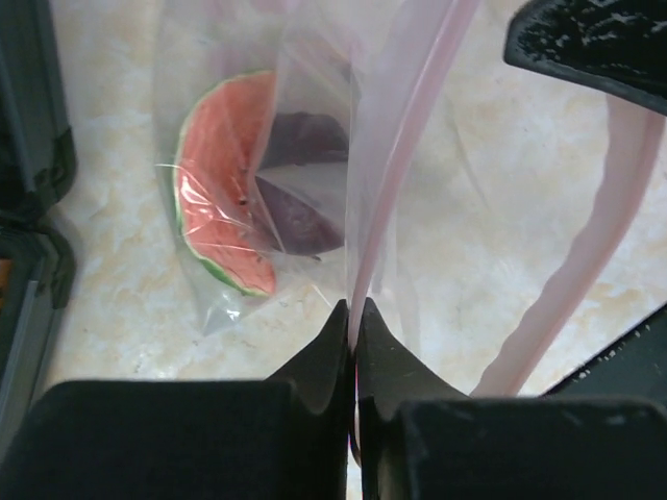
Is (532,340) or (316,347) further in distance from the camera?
(532,340)

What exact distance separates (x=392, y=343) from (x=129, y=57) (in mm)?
301

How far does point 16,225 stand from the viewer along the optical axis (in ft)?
0.891

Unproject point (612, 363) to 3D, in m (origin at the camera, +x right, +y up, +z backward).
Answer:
(0.223, -0.090, -0.346)

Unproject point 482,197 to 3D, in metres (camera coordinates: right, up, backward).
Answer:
(0.112, 0.040, -0.333)

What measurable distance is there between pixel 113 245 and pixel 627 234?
0.387 meters

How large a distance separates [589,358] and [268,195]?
0.280 metres

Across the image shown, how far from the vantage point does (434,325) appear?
0.339 meters

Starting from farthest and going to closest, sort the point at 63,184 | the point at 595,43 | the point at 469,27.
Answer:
the point at 469,27 → the point at 63,184 → the point at 595,43

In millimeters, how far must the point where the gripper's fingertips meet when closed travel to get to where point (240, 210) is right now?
163

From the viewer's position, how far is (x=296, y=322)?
0.334 m

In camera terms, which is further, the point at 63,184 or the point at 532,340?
the point at 532,340

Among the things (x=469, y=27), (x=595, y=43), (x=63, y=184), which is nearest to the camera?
(x=595, y=43)

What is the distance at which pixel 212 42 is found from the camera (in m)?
0.316

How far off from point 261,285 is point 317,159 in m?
0.095

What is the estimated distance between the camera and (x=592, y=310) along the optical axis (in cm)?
34.4

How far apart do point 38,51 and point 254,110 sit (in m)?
0.121

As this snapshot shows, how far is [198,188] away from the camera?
0.282 metres

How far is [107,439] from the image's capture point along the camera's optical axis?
0.032 m

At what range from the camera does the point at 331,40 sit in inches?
12.55

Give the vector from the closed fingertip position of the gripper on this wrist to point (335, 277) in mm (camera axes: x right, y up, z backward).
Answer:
(-6, -1, -181)

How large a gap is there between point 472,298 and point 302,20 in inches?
9.35

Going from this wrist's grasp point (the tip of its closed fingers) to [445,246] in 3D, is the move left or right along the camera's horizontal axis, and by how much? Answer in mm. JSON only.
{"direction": "right", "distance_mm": 77}

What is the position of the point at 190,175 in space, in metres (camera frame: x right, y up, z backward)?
(-0.087, 0.046, -0.281)

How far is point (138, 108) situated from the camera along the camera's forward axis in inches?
12.49

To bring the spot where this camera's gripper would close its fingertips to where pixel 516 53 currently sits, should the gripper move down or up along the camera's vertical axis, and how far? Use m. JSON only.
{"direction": "up", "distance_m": 0.071}
